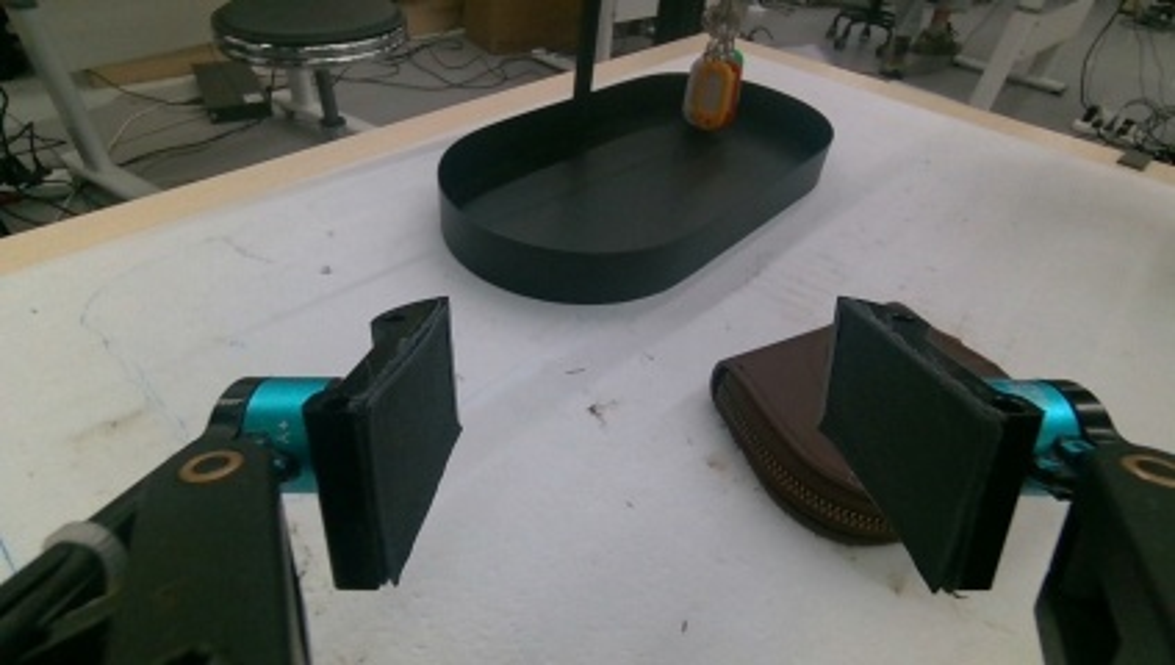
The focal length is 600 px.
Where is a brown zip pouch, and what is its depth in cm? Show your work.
Location: (777, 403)
Edges: (766, 348), (826, 535)
Apparent size = sqrt((826 - 766)^2 + (535 - 348)^2) = 196 px
Actual size: about 7.2 cm
Depth = focal length * actual size / apparent size = 600 * 7.2 / 196 = 22.0 cm
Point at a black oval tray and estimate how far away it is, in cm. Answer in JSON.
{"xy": [624, 181], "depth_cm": 38.8}
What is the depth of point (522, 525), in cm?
20.2
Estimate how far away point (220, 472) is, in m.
0.065
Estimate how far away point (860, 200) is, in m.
0.396
